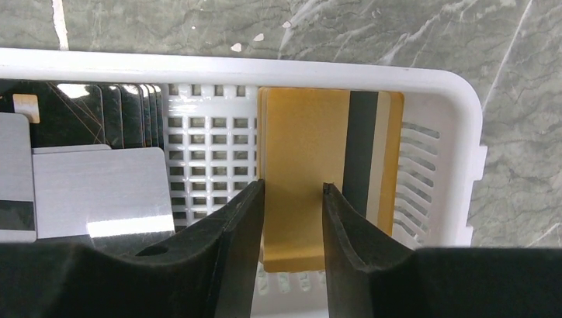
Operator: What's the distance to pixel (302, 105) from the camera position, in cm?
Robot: 14 centimetres
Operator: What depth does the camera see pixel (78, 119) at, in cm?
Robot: 14 centimetres
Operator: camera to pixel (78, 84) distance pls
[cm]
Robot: 13 centimetres
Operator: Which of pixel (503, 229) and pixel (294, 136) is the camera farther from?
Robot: pixel (503, 229)
